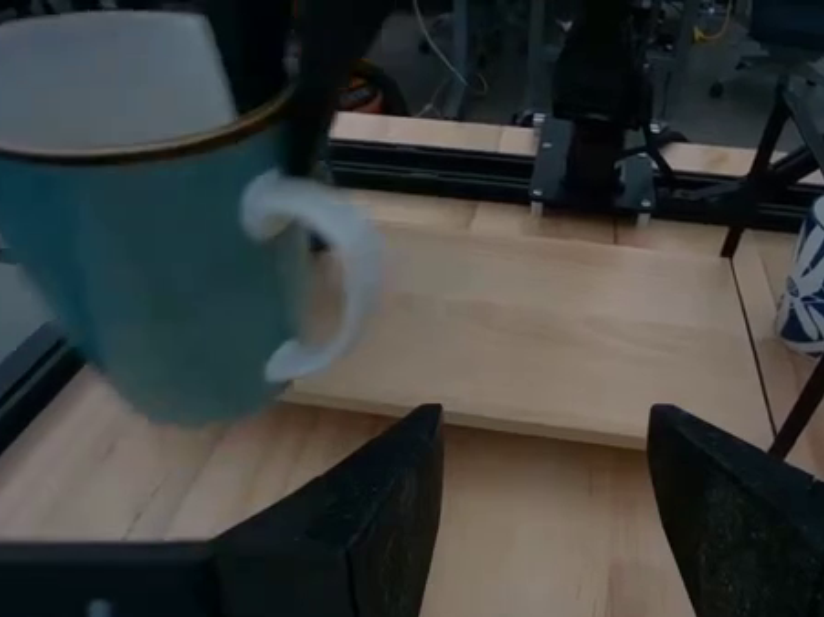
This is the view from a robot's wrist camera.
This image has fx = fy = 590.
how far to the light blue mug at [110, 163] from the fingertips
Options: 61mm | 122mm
122mm
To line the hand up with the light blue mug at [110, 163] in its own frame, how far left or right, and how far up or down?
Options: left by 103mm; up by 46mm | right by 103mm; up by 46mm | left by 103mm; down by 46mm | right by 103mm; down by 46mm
left by 103mm; up by 46mm
